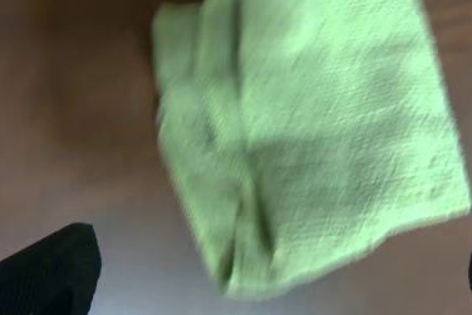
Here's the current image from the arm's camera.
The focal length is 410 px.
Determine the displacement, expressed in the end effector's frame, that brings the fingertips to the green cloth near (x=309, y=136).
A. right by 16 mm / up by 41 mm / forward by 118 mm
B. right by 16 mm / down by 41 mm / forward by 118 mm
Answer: B
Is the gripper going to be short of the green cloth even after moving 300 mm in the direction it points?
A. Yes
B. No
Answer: B
